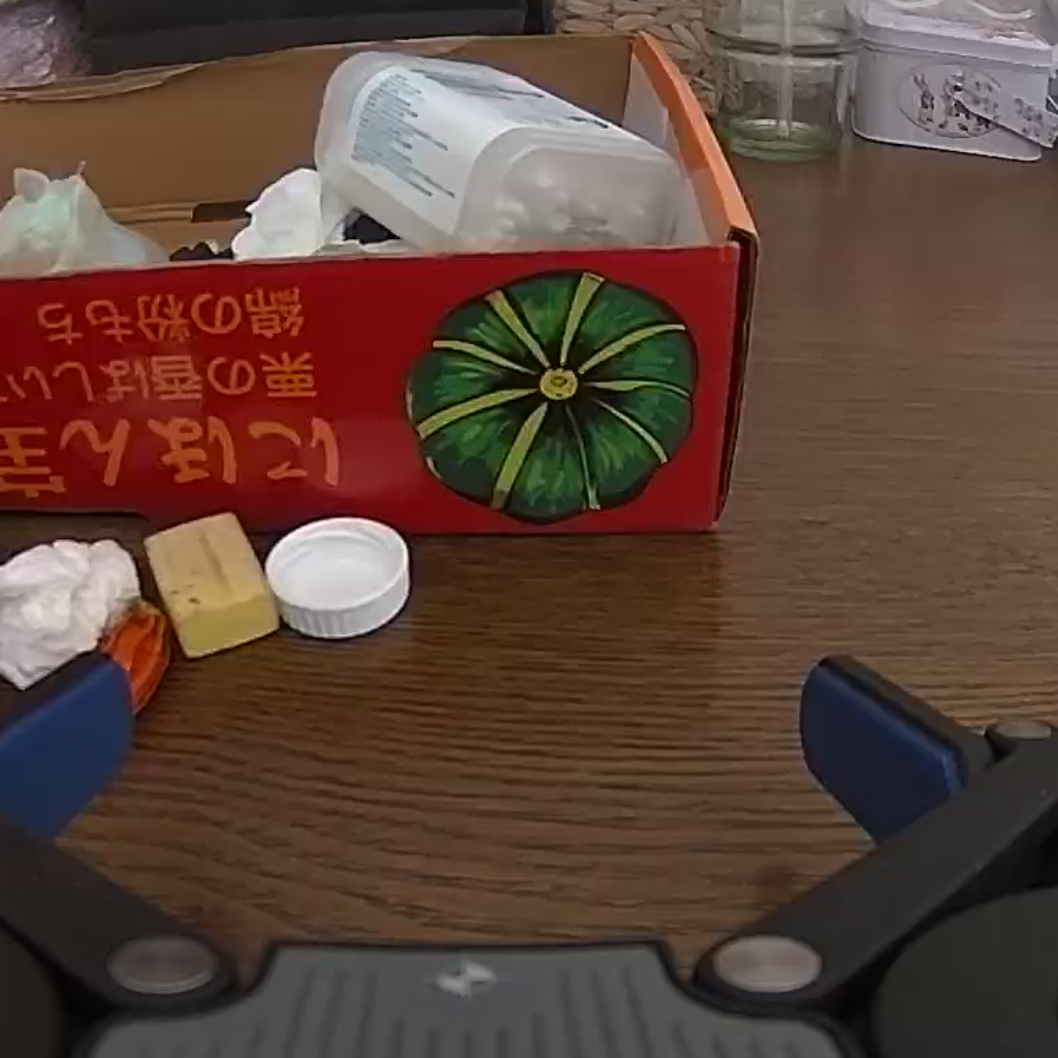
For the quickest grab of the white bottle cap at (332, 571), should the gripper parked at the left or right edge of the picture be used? Left
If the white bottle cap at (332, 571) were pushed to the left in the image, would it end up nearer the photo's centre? No
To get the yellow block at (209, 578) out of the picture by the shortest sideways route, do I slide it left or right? Left
